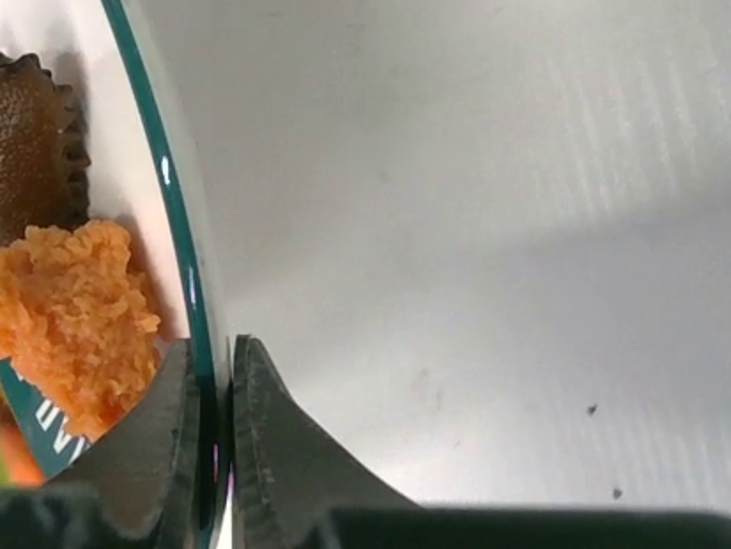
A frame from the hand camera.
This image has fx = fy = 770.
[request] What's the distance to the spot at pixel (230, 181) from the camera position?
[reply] 23.9 centimetres.
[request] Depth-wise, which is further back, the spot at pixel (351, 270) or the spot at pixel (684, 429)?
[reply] The spot at pixel (351, 270).
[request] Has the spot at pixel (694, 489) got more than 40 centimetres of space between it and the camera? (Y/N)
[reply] N.
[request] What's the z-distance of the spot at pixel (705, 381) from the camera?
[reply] 16.2 centimetres.
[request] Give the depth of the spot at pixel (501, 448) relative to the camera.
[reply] 19.7 centimetres.
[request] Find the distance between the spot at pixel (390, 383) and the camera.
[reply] 21.6 centimetres.
